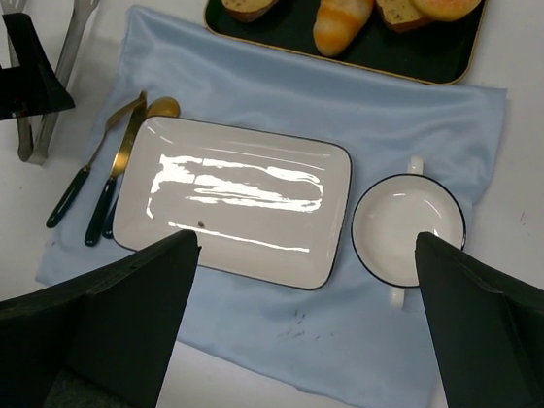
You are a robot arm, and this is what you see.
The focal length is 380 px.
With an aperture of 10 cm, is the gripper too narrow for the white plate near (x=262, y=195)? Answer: yes
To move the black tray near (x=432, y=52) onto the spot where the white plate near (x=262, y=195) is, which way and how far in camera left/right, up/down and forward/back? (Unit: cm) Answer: 18.9 cm left; 16.1 cm down; 1.4 cm back
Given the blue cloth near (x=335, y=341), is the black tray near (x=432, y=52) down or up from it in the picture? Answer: up
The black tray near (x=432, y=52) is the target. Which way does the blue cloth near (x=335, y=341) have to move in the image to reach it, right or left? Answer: right
